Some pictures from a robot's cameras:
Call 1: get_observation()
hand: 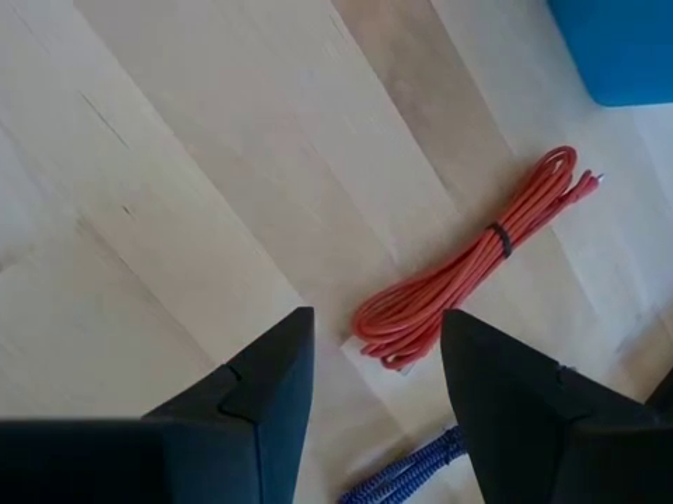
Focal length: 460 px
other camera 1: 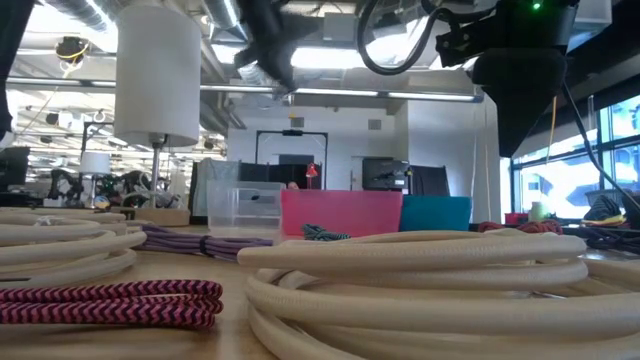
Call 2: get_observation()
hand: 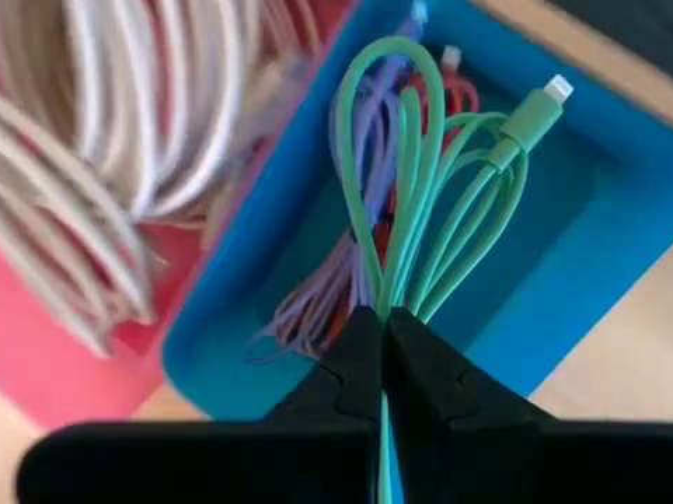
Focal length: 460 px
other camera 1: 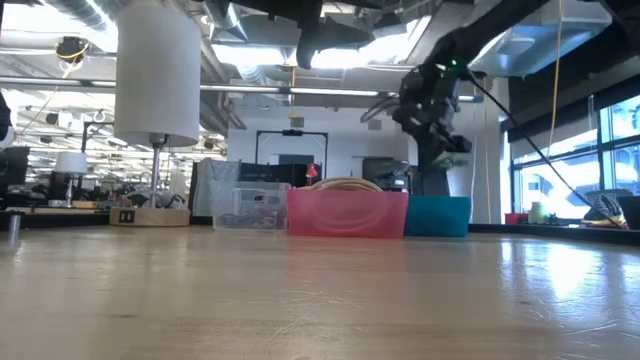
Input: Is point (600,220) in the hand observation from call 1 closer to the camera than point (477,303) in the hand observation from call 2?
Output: Nope.
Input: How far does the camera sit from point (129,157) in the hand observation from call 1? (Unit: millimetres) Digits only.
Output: 179
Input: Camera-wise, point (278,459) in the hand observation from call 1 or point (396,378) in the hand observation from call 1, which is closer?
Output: point (278,459) in the hand observation from call 1
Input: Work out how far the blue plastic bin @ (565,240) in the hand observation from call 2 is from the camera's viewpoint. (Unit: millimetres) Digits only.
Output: 203
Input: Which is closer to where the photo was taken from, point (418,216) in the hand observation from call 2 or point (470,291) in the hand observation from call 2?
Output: point (418,216) in the hand observation from call 2
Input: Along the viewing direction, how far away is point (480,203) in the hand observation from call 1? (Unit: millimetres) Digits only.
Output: 244
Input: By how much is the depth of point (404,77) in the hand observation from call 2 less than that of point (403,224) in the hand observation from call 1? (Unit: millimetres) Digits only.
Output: 60
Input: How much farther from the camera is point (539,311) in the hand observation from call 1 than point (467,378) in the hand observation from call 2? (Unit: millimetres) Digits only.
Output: 197
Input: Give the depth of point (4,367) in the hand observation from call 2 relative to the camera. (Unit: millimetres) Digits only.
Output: 237
